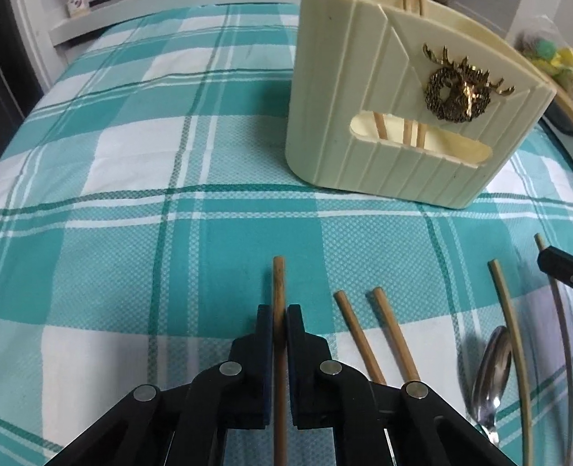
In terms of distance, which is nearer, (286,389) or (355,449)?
(355,449)

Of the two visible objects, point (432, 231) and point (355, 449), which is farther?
point (432, 231)

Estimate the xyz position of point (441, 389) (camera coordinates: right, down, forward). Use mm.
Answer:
(88, 86, 119)

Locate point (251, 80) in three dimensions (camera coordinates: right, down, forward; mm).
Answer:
(-33, -153, 248)

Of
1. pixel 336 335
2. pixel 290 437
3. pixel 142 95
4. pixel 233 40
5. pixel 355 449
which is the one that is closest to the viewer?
pixel 355 449

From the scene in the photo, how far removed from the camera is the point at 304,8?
0.096 meters

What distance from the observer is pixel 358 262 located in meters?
0.157

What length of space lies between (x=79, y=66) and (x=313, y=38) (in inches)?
16.53

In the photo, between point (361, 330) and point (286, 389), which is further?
point (361, 330)

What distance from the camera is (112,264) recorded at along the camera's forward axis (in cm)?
14.2

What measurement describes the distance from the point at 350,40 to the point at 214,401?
137 mm

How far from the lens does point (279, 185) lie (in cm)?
17.9

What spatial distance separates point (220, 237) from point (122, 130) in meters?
0.146

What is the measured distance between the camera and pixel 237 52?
28.5 cm

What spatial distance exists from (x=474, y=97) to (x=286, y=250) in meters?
0.132

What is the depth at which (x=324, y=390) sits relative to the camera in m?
0.069

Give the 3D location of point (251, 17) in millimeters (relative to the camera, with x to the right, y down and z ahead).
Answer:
(-56, -372, 371)

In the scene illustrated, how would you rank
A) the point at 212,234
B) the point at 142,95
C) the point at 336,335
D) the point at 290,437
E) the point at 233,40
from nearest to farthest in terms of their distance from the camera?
the point at 290,437 → the point at 336,335 → the point at 212,234 → the point at 142,95 → the point at 233,40

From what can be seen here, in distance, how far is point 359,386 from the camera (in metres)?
0.065

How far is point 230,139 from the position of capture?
19.9cm

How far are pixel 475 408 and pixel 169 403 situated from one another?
0.158 metres

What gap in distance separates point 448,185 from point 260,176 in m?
0.128

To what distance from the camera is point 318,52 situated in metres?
0.109
